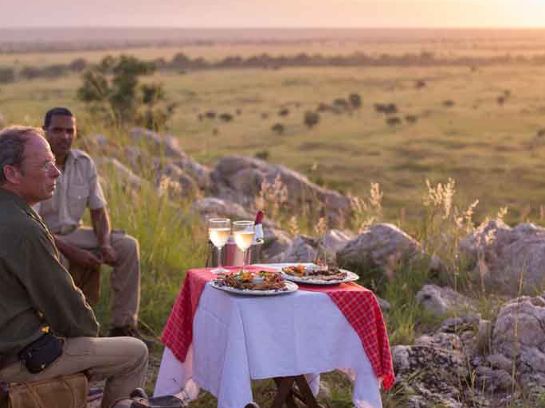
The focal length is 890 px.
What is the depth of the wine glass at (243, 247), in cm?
468.8
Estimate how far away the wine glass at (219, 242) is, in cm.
469.9
